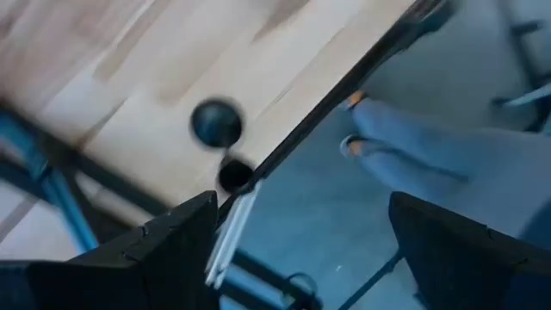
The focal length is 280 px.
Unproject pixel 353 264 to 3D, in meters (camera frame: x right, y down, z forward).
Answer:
(0.500, 0.704, 1.829)

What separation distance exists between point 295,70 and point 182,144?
0.180 meters

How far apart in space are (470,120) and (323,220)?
3.601 ft

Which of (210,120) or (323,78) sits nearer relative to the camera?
(210,120)

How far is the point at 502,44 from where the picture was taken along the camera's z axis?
1549 mm

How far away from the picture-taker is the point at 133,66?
0.321 metres

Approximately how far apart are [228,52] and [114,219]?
268mm

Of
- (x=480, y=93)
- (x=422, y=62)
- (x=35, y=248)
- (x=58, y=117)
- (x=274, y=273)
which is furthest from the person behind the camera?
(x=480, y=93)

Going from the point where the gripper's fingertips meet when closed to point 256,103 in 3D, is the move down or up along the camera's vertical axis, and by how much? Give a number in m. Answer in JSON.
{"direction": "up", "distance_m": 0.092}

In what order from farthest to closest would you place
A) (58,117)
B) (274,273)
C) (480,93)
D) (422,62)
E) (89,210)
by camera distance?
(480,93), (422,62), (274,273), (58,117), (89,210)

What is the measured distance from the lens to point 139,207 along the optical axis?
0.372 m

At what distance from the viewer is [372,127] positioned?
47.79 inches

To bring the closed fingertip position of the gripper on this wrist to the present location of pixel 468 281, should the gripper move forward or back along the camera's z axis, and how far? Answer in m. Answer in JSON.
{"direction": "back", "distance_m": 0.043}

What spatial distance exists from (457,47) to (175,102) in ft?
5.424

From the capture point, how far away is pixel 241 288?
0.478 metres

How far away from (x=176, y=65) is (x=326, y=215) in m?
1.401

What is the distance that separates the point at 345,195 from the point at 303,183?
0.931 feet

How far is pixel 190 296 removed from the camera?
0.276 feet

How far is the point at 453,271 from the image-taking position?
72 millimetres

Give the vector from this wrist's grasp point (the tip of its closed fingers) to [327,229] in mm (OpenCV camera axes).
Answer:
(286, 404, 1534)

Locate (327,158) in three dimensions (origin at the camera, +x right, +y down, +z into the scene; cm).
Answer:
(26.1, 0.6, 145.6)

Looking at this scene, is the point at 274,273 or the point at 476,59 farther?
the point at 476,59

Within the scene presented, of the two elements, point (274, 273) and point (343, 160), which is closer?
point (274, 273)

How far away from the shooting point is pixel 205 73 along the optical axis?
345 millimetres

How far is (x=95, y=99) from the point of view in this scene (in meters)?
0.323

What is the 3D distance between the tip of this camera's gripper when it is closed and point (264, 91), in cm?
28.7

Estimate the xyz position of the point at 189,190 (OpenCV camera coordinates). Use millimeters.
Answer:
(-125, 47, 398)
